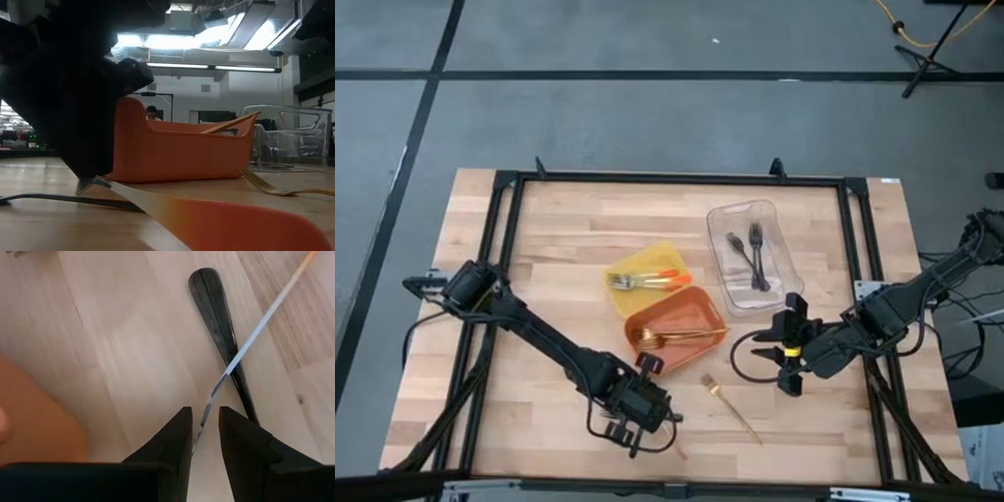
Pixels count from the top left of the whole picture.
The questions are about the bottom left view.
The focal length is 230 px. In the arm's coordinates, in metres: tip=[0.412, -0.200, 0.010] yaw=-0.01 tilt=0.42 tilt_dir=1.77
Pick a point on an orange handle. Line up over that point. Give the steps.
Orange handle: at (259, 323)
Where the gripper would land: (204, 412)
Offset right in the picture ≈ 0.030 m
Offset up in the picture ≈ 0.047 m
Picture right, in the arm's axes = (cos(yaw), sin(yaw)) = (cos(-0.01), sin(-0.01)) = (1.000, -0.010)
Picture up, in the arm's axes = (-sin(yaw), cos(yaw)) = (0.010, 1.000)
Move = offset right × picture right + offset up × picture up = 0.030 × (1.000, -0.010) + 0.047 × (0.010, 1.000) = (0.030, 0.047) m
New position = tip + move = (0.412, -0.200) + (0.030, 0.047) = (0.442, -0.153) m
Distance to move = √(0.030² + 0.047²) = 0.056 m
Already lined up (within 0.02 m)? 0.056 ≥ 0.02, so no
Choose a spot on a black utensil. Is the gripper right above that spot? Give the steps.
Black utensil: at (213, 308)
Where the gripper would land: (204, 412)
Offset right in the picture ≈ 0.005 m
Offset up in the picture ≈ 0.055 m
Picture right, in the arm's axes = (cos(yaw), sin(yaw)) = (cos(-0.01), sin(-0.01)) = (1.000, -0.010)
Picture up, in the arm's axes = (-sin(yaw), cos(yaw)) = (0.010, 1.000)
Move = offset right × picture right + offset up × picture up = 0.005 × (1.000, -0.010) + 0.055 × (0.010, 1.000) = (0.006, 0.055) m
New position = tip + move = (0.412, -0.200) + (0.006, 0.055) = (0.418, -0.145) m
Distance to move = √(0.006² + 0.055²) = 0.055 m
Lined up (within 0.02 m)? 0.055 ≥ 0.02, so no
